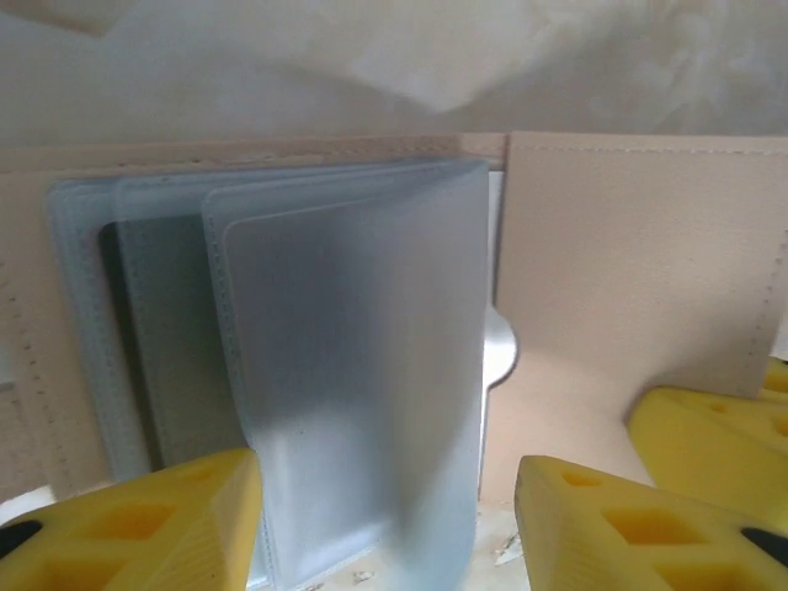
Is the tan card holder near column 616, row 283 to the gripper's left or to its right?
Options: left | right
right
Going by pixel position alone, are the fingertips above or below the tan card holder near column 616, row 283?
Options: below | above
below
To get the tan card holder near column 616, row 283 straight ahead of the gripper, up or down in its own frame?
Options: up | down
up
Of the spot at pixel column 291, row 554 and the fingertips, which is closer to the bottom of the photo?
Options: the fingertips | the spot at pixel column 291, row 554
the spot at pixel column 291, row 554
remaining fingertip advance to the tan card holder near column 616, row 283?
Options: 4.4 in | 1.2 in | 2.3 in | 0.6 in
1.2 in
